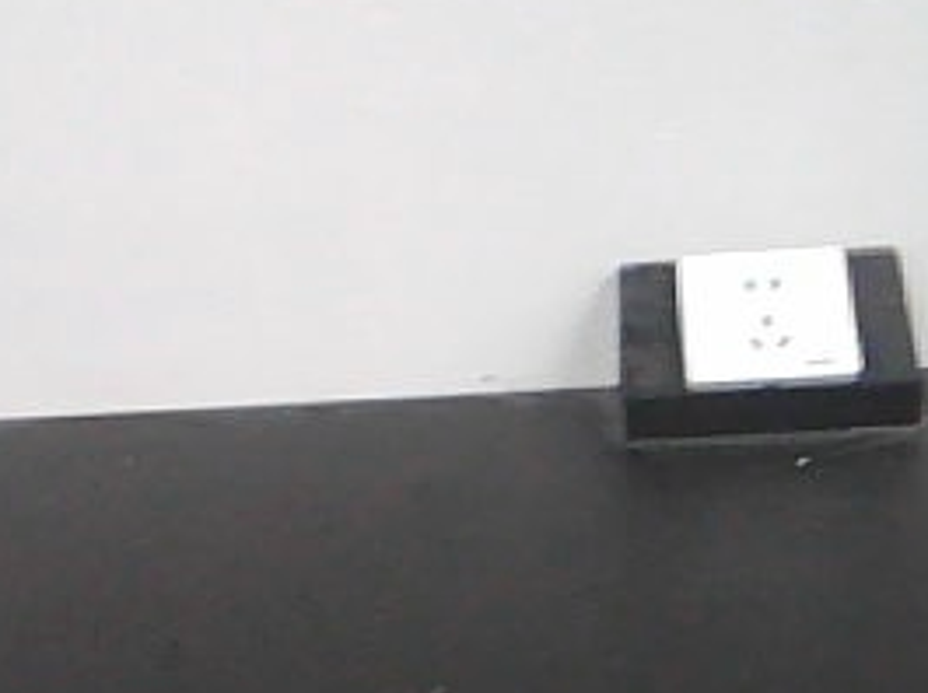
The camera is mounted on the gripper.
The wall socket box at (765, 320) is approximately 8.7 centimeters in width.
